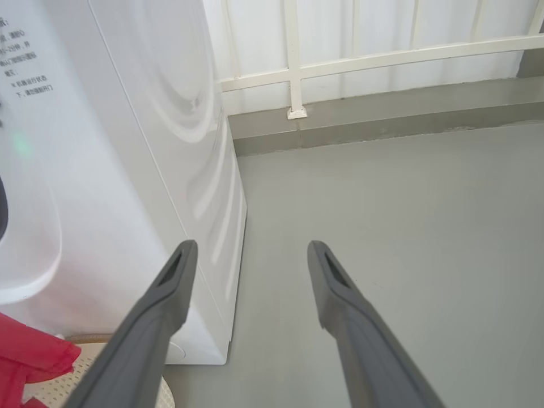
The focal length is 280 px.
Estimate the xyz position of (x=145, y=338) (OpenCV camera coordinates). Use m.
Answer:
(-0.030, 0.032, 0.063)

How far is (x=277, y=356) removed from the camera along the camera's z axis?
46.7cm

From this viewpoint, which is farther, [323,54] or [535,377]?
[323,54]

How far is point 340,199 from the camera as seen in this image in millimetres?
767

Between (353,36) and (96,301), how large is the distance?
1.03m

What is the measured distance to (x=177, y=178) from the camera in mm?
311

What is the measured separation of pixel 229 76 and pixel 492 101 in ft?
2.87

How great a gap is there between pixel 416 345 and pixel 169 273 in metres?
0.50

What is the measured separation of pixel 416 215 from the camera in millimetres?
688

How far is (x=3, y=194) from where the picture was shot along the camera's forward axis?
0.25 m

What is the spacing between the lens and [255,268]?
61.7 cm

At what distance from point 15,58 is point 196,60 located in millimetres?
292

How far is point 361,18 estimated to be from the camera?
3.026ft

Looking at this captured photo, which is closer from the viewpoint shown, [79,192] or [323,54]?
[79,192]

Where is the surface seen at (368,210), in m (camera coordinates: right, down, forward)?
(0.238, 0.017, 0.722)

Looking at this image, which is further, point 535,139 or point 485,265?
point 535,139

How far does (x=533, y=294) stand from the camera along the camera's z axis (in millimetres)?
505

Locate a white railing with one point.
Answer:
[392,60]
